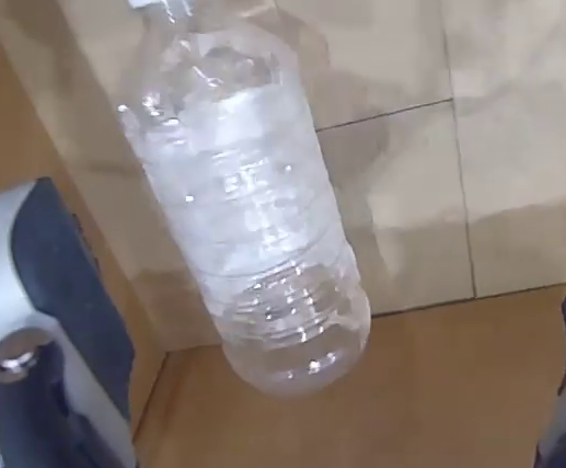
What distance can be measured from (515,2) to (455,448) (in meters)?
0.18

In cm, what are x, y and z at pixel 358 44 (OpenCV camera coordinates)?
(3.1, -7.7, 20.8)

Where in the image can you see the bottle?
(238, 182)

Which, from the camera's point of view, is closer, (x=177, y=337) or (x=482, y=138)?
(x=482, y=138)

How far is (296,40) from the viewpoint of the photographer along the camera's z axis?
20.9 cm

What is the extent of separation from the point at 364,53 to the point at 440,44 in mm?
31

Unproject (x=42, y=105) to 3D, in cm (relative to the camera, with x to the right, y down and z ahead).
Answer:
(-10.5, -5.6, 23.3)

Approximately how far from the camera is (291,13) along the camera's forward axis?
0.20 meters

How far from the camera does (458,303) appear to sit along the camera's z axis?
0.27m

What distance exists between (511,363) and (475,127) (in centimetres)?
10.8

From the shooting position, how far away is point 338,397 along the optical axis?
0.817 ft

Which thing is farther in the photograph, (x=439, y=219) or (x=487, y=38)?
(x=439, y=219)

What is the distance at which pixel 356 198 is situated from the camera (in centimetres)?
24.7

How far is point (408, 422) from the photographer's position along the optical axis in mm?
226

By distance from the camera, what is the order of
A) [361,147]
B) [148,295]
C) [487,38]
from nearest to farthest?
[487,38] < [361,147] < [148,295]

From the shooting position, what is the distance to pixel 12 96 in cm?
21.9

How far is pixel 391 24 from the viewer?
0.661 ft

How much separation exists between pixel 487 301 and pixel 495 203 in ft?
0.19
